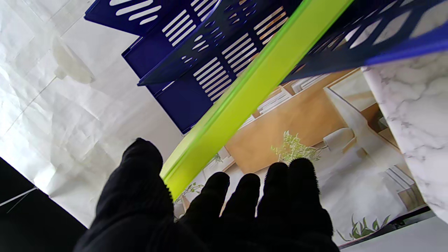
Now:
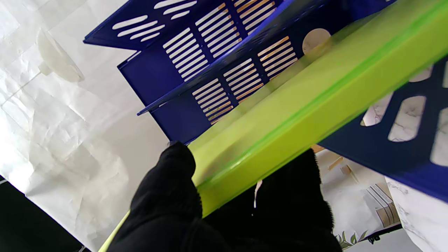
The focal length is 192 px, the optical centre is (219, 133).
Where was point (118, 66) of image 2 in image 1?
[122, 54]
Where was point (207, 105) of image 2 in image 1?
[209, 85]
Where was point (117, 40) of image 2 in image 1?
[117, 20]
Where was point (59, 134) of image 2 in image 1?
[76, 135]
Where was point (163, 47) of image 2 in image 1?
[163, 30]
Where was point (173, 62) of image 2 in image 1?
[172, 45]
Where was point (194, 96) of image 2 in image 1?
[195, 77]
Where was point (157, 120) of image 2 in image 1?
[163, 106]
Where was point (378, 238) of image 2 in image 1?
[402, 223]
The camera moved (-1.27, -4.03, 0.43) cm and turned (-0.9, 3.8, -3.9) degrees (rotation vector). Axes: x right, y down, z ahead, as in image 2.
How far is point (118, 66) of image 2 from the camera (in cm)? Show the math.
Match in image 1: (122, 54)
Lens distortion: small
Corrected for the turn = (122, 54) rotated by (0.9, -3.8, 3.9) degrees = (111, 40)
Shift in y = 40 − 66 = -26 px
Pixels from centre = 40 − 133 = -93 px
Depth = (focal length × move down − pixels from centre × move ahead) / shift = (192 × (-4.03) − (-93) × 0.43) / (-26) = (-773.76 − (-39.99)) / (-26) = -733.77 / (-26) = 28.2 cm
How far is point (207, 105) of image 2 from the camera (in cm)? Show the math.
Match in image 1: (209, 85)
Lens distortion: small
Corrected for the turn = (209, 85) rotated by (0.9, -3.8, 3.9) degrees = (200, 81)
Shift in y = 81 − 105 = -24 px
Pixels from centre = 81 − 133 = -52 px
Depth = (focal length × move down − pixels from centre × move ahead) / shift = (192 × (-4.03) − (-52) × 0.43) / (-24) = (-773.76 − (-22.36)) / (-24) = -751.4 / (-24) = 31.3 cm
